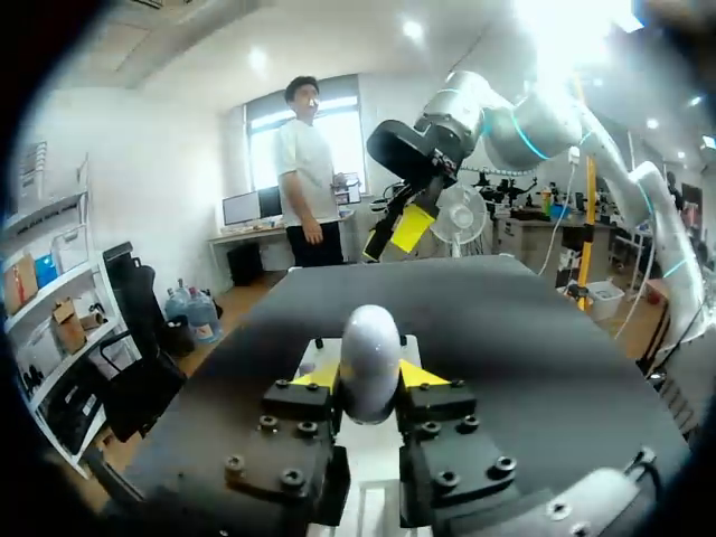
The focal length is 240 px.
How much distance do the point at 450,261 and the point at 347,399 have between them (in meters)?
0.600

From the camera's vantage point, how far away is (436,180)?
20.5 centimetres

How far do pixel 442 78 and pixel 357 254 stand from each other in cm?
252.3

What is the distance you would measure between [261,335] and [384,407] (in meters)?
0.357

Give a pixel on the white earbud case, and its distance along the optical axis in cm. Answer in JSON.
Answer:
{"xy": [369, 360], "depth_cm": 8.2}

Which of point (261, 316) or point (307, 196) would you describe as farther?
point (307, 196)

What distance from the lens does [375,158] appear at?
0.279m

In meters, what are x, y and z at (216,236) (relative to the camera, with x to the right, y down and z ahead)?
(-1.842, -0.449, 2.407)

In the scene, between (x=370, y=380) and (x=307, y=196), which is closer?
(x=370, y=380)

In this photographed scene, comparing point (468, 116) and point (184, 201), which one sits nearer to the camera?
point (468, 116)

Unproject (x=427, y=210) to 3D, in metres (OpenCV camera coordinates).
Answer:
(0.052, -0.055, 0.198)

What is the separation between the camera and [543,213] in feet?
4.251

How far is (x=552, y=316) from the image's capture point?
315mm

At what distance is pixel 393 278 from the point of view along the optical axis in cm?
56.7

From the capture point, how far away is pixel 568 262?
1.224 m

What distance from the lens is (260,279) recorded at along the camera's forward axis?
2978mm

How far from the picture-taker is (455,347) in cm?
29.8

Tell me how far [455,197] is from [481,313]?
0.902 meters
